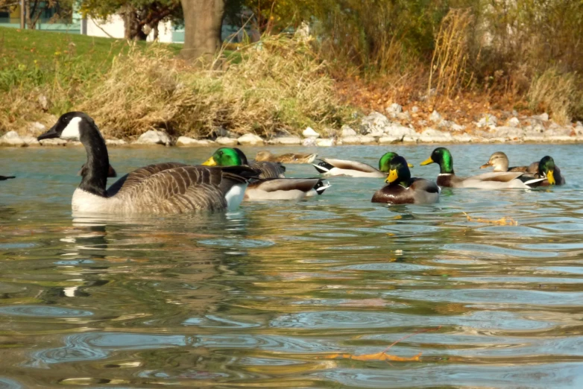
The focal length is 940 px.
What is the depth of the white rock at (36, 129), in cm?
2018.8
